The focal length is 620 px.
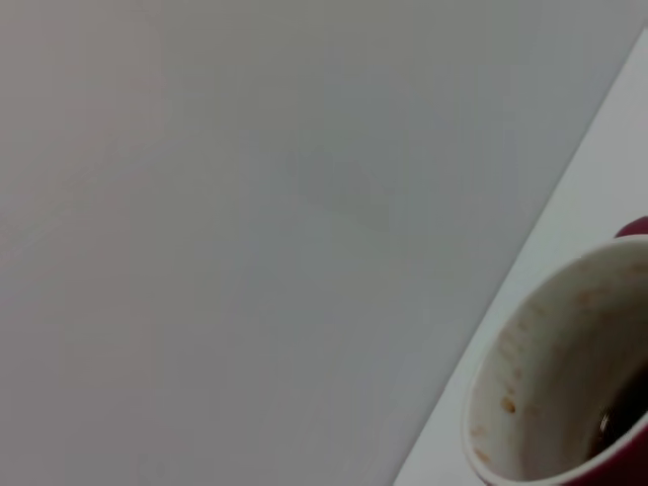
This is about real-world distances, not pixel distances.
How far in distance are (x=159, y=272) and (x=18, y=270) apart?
76 mm

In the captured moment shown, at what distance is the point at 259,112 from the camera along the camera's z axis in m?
0.405

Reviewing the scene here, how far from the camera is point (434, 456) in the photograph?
0.409m

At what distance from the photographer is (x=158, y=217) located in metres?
0.378

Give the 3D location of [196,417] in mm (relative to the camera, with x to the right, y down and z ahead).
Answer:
(-71, 102, 367)

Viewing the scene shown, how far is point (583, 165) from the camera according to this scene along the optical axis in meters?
0.465

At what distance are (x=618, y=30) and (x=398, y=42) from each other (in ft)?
0.700

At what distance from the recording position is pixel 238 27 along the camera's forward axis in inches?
15.94

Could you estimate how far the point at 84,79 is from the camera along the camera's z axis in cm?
37.4

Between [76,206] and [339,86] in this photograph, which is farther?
[339,86]

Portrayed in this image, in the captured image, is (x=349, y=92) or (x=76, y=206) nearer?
(x=76, y=206)

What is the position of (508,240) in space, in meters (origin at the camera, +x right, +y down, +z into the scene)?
(0.142, -0.004, 0.459)

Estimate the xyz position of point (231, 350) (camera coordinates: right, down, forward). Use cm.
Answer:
(-5.3, 6.5, 38.1)

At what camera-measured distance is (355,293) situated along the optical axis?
0.416m

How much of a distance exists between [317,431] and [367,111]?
0.217 metres

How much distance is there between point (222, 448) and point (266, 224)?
0.140m

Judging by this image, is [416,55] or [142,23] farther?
[416,55]

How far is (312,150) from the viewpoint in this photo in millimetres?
415

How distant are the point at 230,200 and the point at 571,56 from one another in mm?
302

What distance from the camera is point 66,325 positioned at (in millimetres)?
352

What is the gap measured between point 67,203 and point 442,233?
0.820 feet
